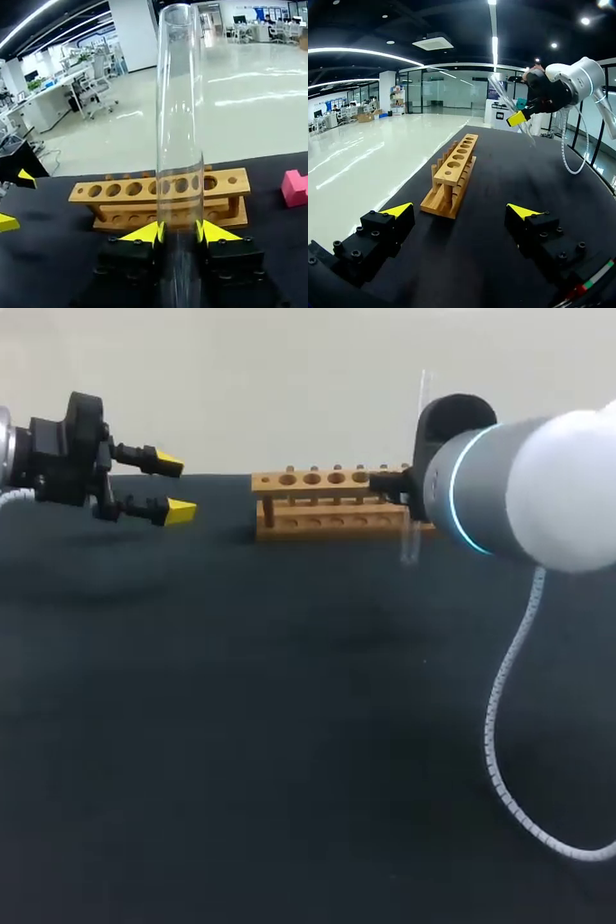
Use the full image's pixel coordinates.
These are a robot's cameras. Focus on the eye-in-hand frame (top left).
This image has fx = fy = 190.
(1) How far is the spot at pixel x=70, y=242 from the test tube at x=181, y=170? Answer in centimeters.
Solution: That's roughly 30 centimeters.
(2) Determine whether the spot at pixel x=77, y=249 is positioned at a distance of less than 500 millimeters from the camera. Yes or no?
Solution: yes
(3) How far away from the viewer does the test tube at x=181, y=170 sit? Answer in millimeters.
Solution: About 88 millimeters.
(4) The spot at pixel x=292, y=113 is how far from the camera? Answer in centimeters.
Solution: That's 172 centimeters.
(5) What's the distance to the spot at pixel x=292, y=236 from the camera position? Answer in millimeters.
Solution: That's 187 millimeters.
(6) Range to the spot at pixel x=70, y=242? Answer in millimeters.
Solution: The depth is 291 millimeters.
